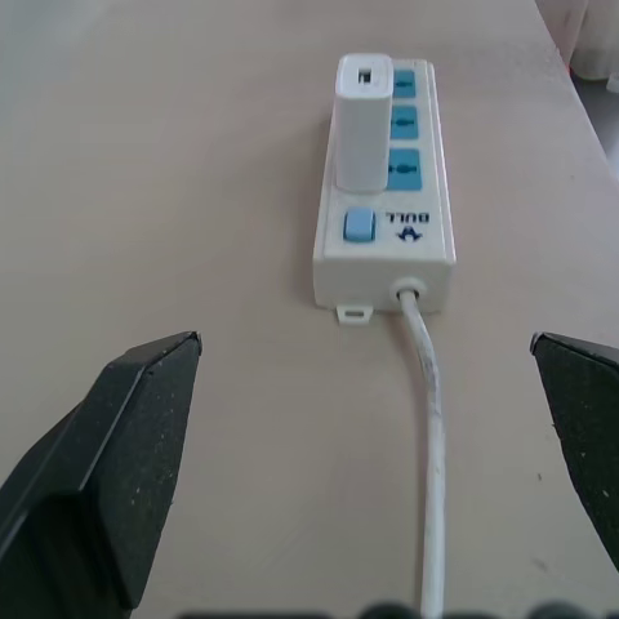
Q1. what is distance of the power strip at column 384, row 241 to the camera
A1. approximately 0.197 metres

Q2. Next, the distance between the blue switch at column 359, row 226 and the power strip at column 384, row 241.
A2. approximately 0.012 metres

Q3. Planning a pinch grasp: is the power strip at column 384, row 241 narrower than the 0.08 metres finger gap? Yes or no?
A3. yes

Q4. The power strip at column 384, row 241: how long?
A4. approximately 0.103 metres

